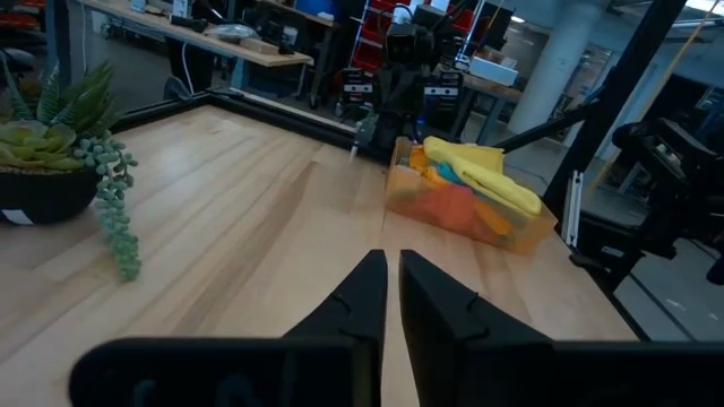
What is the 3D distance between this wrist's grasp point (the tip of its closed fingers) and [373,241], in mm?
347

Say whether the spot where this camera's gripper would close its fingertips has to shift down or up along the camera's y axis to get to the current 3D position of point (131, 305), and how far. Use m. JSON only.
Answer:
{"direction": "down", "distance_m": 0.054}

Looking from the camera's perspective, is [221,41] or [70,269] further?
[221,41]

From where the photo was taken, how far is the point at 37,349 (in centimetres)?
22.0

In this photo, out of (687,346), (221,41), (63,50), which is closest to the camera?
(687,346)

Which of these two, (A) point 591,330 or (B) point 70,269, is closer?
(B) point 70,269

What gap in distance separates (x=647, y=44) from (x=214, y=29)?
2049mm

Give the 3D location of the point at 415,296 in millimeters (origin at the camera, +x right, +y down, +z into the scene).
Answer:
(12, 21, 85)

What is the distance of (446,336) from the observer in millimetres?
66

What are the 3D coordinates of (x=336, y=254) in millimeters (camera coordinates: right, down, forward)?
(-31, 53, 406)

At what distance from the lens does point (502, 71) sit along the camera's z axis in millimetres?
2284

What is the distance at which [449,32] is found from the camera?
578 mm

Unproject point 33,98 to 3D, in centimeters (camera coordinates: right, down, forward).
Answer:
(-28.1, -9.1, 30.7)

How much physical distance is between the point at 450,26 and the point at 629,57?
0.326 meters

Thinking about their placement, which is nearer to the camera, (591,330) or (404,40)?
(591,330)

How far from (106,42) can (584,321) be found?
4748 mm

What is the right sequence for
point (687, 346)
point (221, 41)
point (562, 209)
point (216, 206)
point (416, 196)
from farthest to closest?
point (221, 41) > point (562, 209) > point (416, 196) > point (216, 206) > point (687, 346)

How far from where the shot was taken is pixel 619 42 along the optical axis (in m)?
4.256

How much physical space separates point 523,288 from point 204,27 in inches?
87.65

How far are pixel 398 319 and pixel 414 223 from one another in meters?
0.210

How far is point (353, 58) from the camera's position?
3.721 metres

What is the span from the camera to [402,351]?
31.4 centimetres

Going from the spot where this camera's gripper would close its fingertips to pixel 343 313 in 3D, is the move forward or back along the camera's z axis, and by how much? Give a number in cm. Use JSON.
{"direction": "back", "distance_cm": 4.4}

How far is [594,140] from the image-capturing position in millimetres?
690

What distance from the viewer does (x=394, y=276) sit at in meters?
0.409

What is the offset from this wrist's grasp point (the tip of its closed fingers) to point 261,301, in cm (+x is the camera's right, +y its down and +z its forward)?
(-9.8, 6.1, 20.1)

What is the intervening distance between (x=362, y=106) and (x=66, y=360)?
0.494 meters
